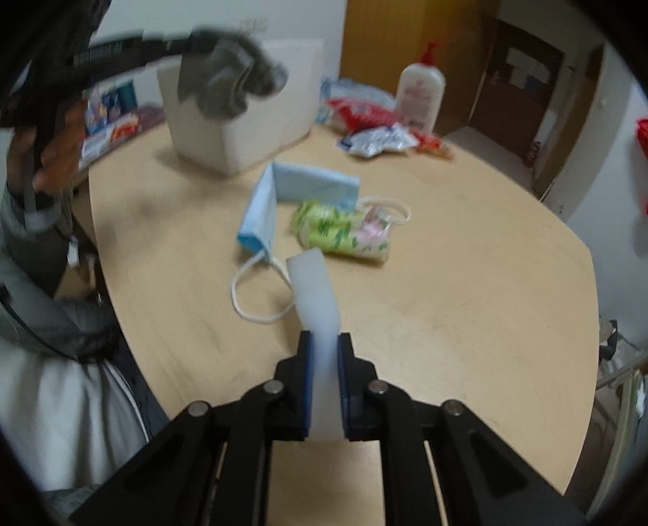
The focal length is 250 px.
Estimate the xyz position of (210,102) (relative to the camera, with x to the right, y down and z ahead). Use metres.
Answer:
(-0.096, -0.146, 0.156)

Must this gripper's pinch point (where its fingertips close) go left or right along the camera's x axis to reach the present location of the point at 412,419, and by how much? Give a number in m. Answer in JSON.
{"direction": "right", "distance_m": 0.025}

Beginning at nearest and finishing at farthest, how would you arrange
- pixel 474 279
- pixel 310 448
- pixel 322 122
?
pixel 310 448
pixel 474 279
pixel 322 122

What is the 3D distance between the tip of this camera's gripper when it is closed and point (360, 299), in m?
0.069

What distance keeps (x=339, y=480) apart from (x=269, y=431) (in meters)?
0.096

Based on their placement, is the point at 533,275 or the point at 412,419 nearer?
the point at 412,419

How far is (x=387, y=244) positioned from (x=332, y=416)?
0.449 ft

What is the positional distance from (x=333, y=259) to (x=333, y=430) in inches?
5.55

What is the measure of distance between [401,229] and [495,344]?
14.4 cm

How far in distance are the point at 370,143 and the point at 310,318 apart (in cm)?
29.3

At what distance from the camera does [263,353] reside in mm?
160

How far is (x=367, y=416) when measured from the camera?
7.0 centimetres

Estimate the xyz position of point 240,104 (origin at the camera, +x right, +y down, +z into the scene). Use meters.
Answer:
(-0.072, -0.145, 0.165)

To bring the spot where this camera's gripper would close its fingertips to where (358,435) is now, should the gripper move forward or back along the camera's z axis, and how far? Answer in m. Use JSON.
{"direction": "back", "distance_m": 0.063}

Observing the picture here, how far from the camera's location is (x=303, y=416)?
0.069 meters

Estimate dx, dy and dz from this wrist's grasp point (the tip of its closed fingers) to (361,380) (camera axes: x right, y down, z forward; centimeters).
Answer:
(1.2, 0.2, -4.4)

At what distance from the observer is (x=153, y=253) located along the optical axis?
20.3 centimetres

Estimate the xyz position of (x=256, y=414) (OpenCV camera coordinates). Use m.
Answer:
(-0.020, 0.042, 0.065)

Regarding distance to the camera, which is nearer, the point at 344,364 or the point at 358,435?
the point at 358,435

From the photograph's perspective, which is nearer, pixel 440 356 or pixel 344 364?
pixel 344 364

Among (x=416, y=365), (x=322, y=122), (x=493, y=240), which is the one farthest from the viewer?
(x=322, y=122)

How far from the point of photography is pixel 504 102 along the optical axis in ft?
7.139

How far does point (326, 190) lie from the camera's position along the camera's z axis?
231mm

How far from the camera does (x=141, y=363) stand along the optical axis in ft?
0.468

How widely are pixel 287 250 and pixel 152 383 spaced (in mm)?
157

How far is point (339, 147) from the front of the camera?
13.24 inches

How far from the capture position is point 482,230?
25.4cm
